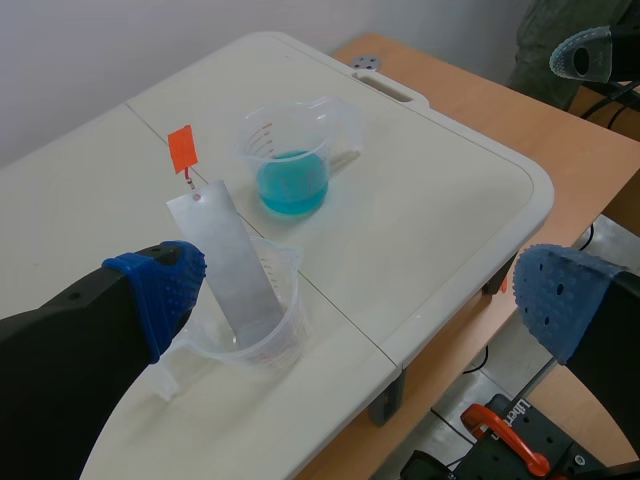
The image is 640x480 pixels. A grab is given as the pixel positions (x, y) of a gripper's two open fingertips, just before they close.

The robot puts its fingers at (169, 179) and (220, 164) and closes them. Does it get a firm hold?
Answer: Yes

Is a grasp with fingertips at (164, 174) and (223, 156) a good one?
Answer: Yes

